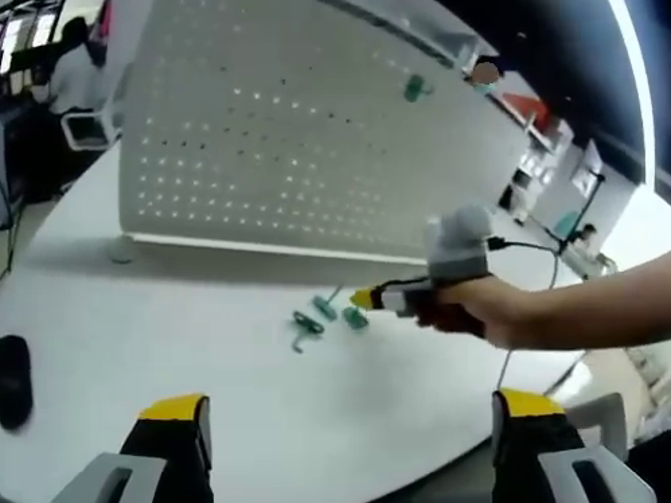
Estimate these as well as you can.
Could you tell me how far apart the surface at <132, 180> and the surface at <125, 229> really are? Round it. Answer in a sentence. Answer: The segment joining the surface at <132, 180> and the surface at <125, 229> has a length of 8 centimetres.
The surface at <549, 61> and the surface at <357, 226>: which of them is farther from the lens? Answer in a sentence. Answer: Of the surface at <549, 61> and the surface at <357, 226>, the more distant from the viewpoint is the surface at <549, 61>.
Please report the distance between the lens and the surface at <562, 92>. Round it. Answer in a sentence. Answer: By my estimate, the surface at <562, 92> is 268 centimetres from the camera.
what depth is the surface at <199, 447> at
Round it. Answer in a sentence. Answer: The camera sees the surface at <199, 447> at a depth of 7 centimetres.
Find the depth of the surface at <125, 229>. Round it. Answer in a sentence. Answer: Seen from the camera, the surface at <125, 229> lies at a depth of 34 centimetres.
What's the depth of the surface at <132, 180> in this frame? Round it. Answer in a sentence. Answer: The surface at <132, 180> lies at roughly 30 centimetres from the camera.
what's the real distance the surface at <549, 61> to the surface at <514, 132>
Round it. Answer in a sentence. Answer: From the surface at <549, 61> to the surface at <514, 132> it is 360 centimetres.
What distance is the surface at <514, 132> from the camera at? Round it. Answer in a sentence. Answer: The surface at <514, 132> appears at a camera distance of 47 centimetres.
